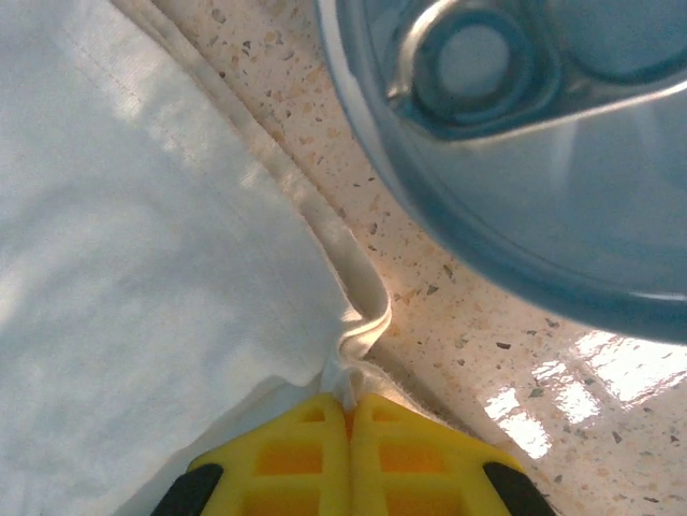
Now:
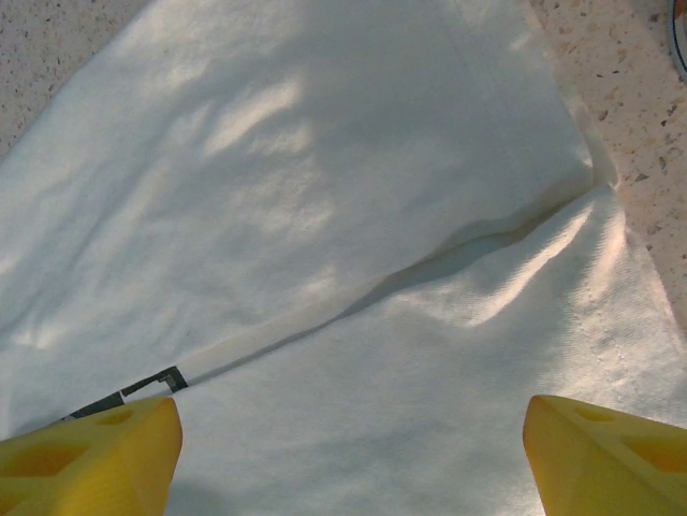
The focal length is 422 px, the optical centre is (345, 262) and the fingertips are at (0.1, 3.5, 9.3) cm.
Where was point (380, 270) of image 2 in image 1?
[201, 426]
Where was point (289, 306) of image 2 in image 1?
[128, 473]
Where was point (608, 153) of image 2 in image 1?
[380, 278]
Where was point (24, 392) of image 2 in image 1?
out of view
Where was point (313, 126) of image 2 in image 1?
[90, 285]
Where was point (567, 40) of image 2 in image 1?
[311, 150]
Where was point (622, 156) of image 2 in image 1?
[405, 269]
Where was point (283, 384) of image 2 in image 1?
out of view
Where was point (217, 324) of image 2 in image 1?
[66, 500]
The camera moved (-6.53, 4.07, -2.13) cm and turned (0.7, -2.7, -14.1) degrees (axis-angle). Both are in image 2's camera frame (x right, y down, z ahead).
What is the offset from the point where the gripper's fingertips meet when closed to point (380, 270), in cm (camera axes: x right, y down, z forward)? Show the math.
In image 1: (201, 426)
Lens distortion: small
With the camera's turn undone = (201, 426) rotated by (-0.7, 2.7, 14.1) degrees = (187, 392)
Shift in x = 187 - 380 = -193 px
Pixels from centre = 187 - 345 = -158 px
Depth = (focal length * move right - pixels from centre * move ahead) / shift = (422 * (-6.53) - (-158) * (-2.13)) / (-193) = (-2755.66 - 336.54) / (-193) = -3092.2 / (-193) = 16.0 cm
Right of the camera = (x - centre x) * depth / focal length = (380 - 345) * 16.0 / 422 = 1.3 cm
Down from the camera = (y - centre y) * depth / focal length = (270 - 262) * 16.0 / 422 = 0.3 cm
Offset = (right, down, depth) - fingertips = (1.3, 0.3, 16.0) - (0.1, 3.5, 9.3) = (1.2, -3.2, 6.7) cm
Between the fingers? no
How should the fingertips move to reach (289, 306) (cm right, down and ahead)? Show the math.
In image 1: (128, 473)
Lens distortion: small
With the camera's turn undone = (128, 473) rotated by (-0.7, 2.7, 14.1) degrees = (107, 418)
Shift in x = 107 - 289 = -182 px
Pixels from centre = 107 - 345 = -238 px
Depth = (focal length * move right - pixels from centre * move ahead) / shift = (422 * (-6.53) - (-238) * (-2.13)) / (-182) = (-2755.66 - 506.94) / (-182) = -3262.6 / (-182) = 17.9 cm
Right of the camera = (x - centre x) * depth / focal length = (289 - 345) * 17.9 / 422 = -2.4 cm
Down from the camera = (y - centre y) * depth / focal length = (306 - 262) * 17.9 / 422 = 1.9 cm
Offset = (right, down, depth) - fingertips = (-2.4, 1.9, 17.9) - (0.1, 3.5, 9.3) = (-2.5, -1.6, 8.6) cm
Between the fingers? no
